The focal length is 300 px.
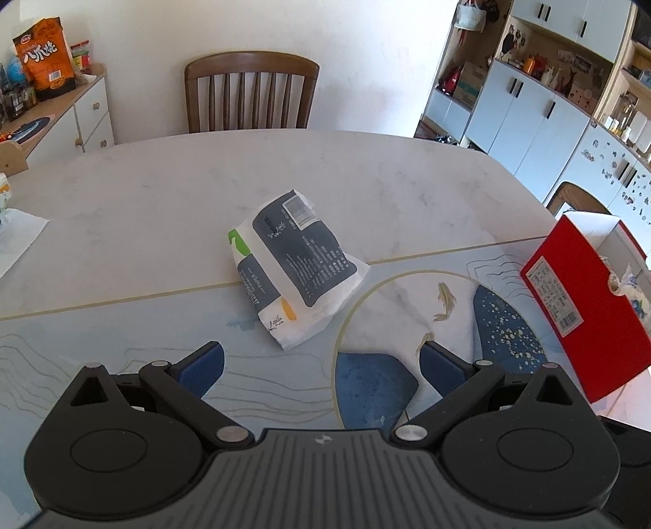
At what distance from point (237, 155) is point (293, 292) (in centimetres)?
26.2

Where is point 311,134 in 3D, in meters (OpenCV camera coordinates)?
(-0.018, -0.228, 0.470)

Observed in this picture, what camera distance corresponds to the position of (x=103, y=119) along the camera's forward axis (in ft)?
2.295

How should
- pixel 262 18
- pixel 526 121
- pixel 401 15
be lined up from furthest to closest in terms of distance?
pixel 526 121 → pixel 401 15 → pixel 262 18

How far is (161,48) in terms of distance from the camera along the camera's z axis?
0.683 metres

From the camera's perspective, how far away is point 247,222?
0.256 meters

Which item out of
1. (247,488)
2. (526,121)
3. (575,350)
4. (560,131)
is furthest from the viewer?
(526,121)

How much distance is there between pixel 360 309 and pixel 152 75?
102.7cm

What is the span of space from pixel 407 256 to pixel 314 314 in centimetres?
15.1

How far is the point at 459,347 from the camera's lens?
258 mm

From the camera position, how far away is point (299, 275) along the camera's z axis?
228 millimetres

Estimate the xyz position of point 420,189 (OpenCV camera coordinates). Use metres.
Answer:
(0.143, -0.119, 0.419)

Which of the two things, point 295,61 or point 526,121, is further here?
point 526,121

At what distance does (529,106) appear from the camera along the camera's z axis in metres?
1.599

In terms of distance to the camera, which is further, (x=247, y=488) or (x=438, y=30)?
(x=438, y=30)

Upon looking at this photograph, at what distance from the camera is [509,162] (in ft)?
6.391

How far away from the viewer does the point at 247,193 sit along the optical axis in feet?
1.131

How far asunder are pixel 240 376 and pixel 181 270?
0.115 m

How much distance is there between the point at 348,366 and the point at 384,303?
74mm

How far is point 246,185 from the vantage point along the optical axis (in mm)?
353

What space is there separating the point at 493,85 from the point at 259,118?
2.052 meters

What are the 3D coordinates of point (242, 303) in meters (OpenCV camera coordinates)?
(-0.068, 0.027, 0.250)

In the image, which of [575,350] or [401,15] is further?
[401,15]
